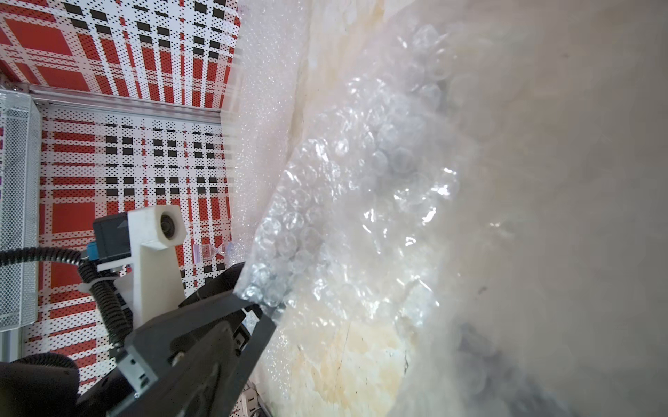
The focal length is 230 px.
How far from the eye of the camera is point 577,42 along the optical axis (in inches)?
3.24

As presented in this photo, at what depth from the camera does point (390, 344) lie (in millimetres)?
166

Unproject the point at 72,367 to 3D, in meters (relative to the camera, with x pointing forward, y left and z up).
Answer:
(0.165, 0.186, -0.107)

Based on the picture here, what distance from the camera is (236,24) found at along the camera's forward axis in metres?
0.540

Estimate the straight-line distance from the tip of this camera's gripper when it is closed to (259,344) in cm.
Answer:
6.5

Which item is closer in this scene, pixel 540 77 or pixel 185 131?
pixel 540 77

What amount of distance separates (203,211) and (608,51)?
0.824 meters

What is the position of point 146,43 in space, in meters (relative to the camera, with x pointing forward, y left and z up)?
(0.532, 0.434, 0.345)

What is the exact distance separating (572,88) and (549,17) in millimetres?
27

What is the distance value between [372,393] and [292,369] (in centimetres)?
17.6

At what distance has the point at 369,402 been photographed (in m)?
0.188

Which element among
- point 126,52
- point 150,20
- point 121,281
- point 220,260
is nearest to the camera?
point 121,281

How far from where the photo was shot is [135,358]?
0.118 m

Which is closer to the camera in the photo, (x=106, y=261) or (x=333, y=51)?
(x=106, y=261)

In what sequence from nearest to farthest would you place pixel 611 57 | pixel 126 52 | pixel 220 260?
1. pixel 611 57
2. pixel 126 52
3. pixel 220 260

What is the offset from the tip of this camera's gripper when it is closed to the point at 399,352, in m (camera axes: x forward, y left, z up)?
(0.063, -0.043, -0.043)

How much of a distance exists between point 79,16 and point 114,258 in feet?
1.927

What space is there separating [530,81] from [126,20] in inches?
28.04

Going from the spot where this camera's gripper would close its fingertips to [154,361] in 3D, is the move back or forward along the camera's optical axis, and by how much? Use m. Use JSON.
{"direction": "forward", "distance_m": 0.023}

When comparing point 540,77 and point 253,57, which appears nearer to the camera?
point 540,77

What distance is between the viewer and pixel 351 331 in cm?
20.2

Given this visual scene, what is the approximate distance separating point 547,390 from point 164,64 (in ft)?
2.703

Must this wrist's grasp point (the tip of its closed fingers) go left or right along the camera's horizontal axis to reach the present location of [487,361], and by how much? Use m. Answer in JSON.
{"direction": "right", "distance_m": 0.049}

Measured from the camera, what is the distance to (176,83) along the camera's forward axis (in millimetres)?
658

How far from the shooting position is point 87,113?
2.039 ft

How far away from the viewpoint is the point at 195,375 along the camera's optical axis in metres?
0.075

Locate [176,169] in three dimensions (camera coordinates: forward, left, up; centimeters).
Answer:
(71.0, 48.3, 10.2)
